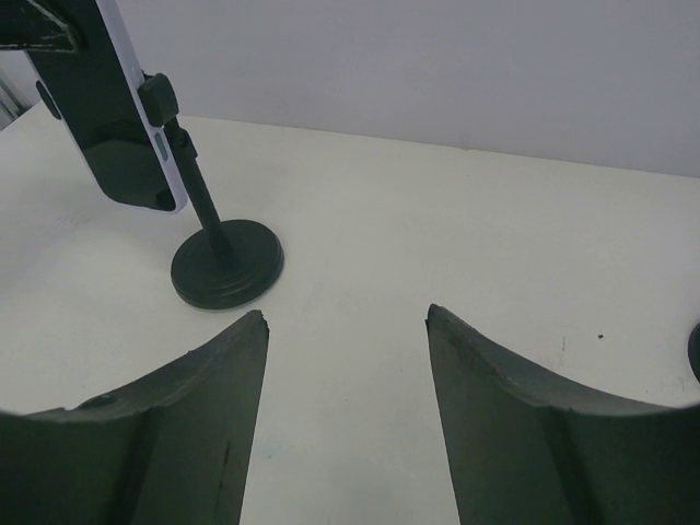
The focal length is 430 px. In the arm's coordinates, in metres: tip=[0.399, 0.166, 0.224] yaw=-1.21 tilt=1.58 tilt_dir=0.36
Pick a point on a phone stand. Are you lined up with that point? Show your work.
Phone stand: at (226, 265)
Where the gripper would land, going straight down: (378, 475)
Offset right in the picture ≈ -0.140 m
Offset up in the picture ≈ 0.192 m
Picture right, in the arm's axes = (cos(yaw), sin(yaw)) = (cos(-1.21), sin(-1.21)) = (0.353, -0.936)
Picture up, in the arm's axes = (-sin(yaw), cos(yaw)) = (0.936, 0.353)
Move = offset right × picture right + offset up × picture up = -0.140 × (0.353, -0.936) + 0.192 × (0.936, 0.353) = (0.130, 0.199) m
New position = tip + move = (0.399, 0.166) + (0.130, 0.199) = (0.529, 0.365) m
Distance to move = √(0.130² + 0.199²) = 0.238 m
Lined up (within 0.02 m)? 0.238 ≥ 0.02, so no
